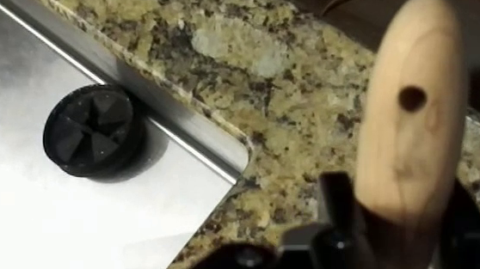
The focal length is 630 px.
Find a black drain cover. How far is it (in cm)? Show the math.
Location: (94, 128)
Edges: (53, 161), (134, 104)
Size in pixels = √((134 - 53)² + (161 - 104)²) = 99 px
Physical size ≈ 8.2 cm
Depth = focal length × physical size / size in pixels = 630 × 8.2 / 99 = 52.2 cm
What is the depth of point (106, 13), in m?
0.405
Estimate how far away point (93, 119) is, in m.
0.535
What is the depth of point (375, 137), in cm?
14.2
